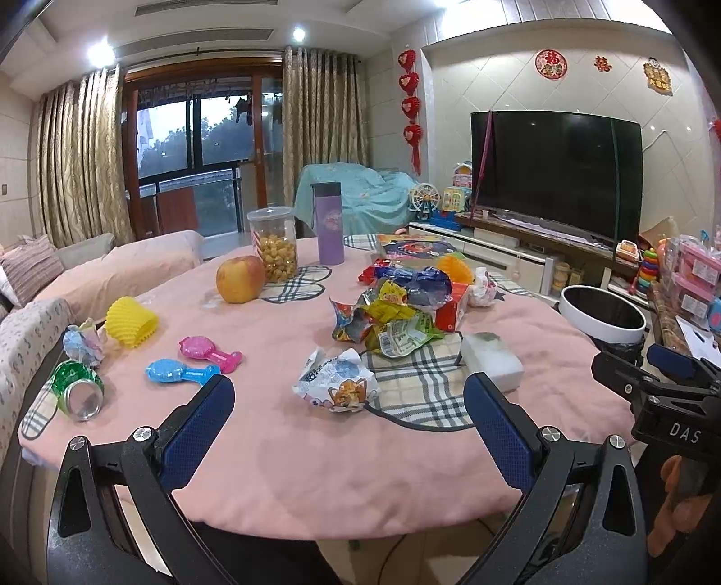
> Give me the range from the camera to the yellow ribbed cup at (131, 322).
(A) 0.332 m
(B) 0.171 m
A
> I'd like the distance from the camera to the cartoon cat at (348, 393).
(A) 0.473 m
(B) 0.060 m
(C) 0.119 m
(D) 0.237 m
D
> Along the viewing direction, how far away is point (324, 154)?
(A) 4.584 m
(B) 2.605 m
B
> What's the spatial distance between the round worktop at (280, 473) and the cartoon cat at (348, 393)?
(A) 0.066 m
(B) 0.093 m
B
> For the log: distance between the yellow ribbed cup at (131, 322) and the apple at (240, 279)?
(A) 0.285 m
(B) 0.402 m
(C) 0.202 m
(D) 0.567 m
C
> Find the depth of the purple flask at (330, 223).
(A) 1.175 m
(B) 2.240 m
(C) 4.271 m
(D) 0.617 m
D
> Can you tell if the round worktop at (280, 473) is closer to the camera than the apple at (240, 279)?
(A) No
(B) Yes
B
> Need depth of point (444, 260) from the camera.
(A) 0.443 m
(B) 0.249 m
A
